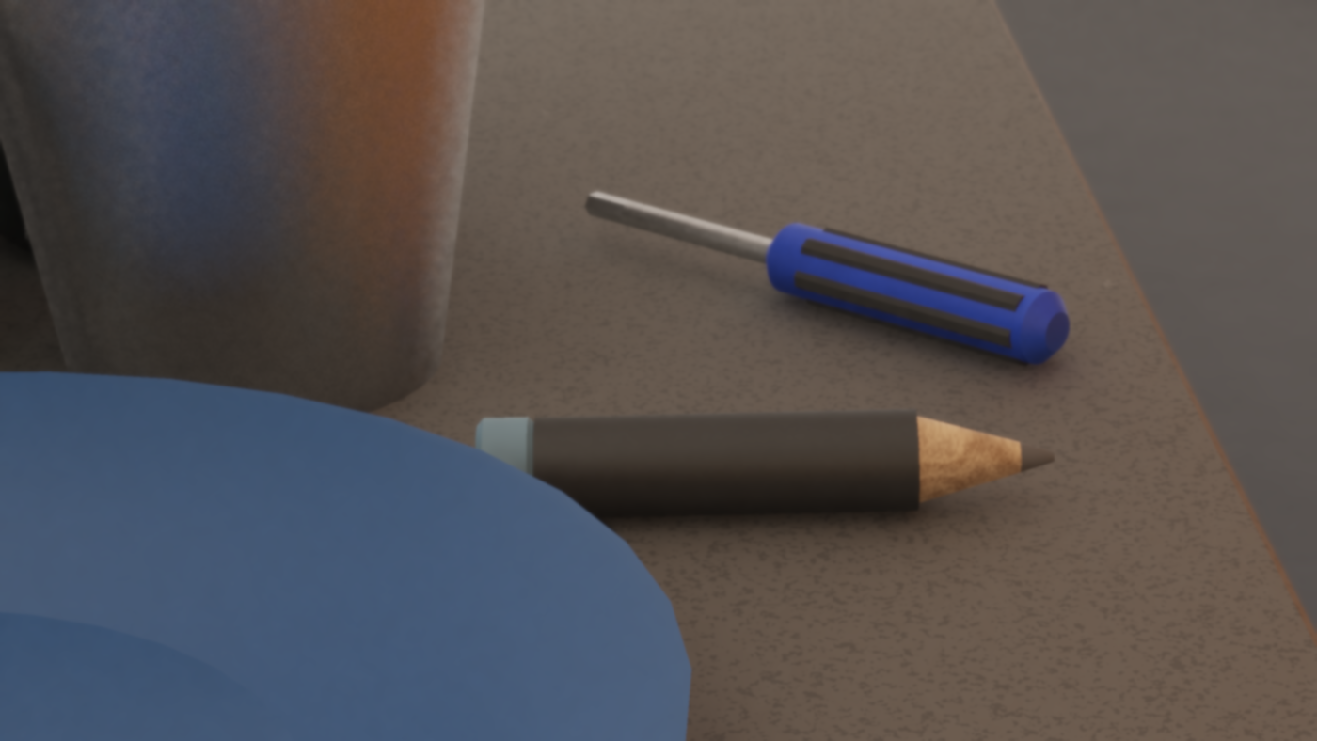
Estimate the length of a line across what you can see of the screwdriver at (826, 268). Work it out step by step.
True span ≈ 1.4 cm
Edges: (817, 305), (837, 229)
Apparent span = √((837 - 817)² + (305 - 229)²) = 79 px
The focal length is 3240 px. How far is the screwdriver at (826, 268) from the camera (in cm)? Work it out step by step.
Distance from the camera = focal length × true span / apparent span = 3240 × 1.4 / 79 = 57.4 cm
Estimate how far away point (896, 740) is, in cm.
42.8
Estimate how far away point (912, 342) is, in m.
0.565
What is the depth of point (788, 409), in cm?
53.7
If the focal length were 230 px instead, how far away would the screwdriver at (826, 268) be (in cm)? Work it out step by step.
Distance from the camera = focal length × true span / apparent span = 230 × 1.4 / 79 = 4.1 cm
